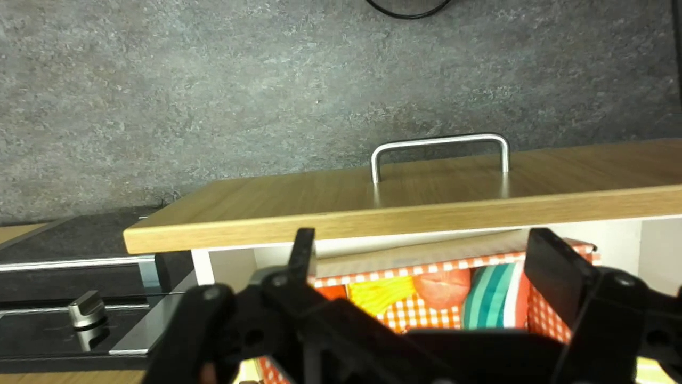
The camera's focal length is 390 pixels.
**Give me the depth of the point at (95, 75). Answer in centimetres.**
approximately 114.4 cm

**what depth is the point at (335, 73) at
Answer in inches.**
approximately 42.2 in

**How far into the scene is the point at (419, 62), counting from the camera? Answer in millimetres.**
approximately 1042 mm

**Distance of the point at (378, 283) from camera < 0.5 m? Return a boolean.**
true

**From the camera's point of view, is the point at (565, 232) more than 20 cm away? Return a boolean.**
true

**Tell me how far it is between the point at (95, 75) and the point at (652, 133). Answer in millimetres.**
approximately 1553 mm

